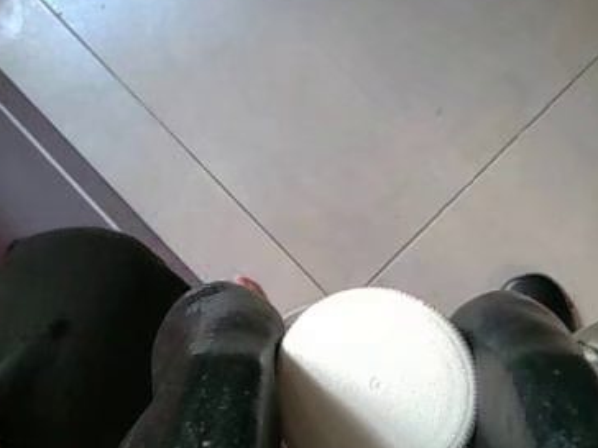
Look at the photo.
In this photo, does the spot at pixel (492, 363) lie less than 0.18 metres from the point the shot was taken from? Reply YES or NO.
YES
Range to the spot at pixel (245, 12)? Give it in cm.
70 centimetres
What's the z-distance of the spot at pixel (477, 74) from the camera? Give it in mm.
642 millimetres
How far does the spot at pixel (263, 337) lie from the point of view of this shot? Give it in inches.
3 inches
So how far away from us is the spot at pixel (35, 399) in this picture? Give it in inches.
10 inches
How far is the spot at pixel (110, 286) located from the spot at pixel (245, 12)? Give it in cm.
48 centimetres
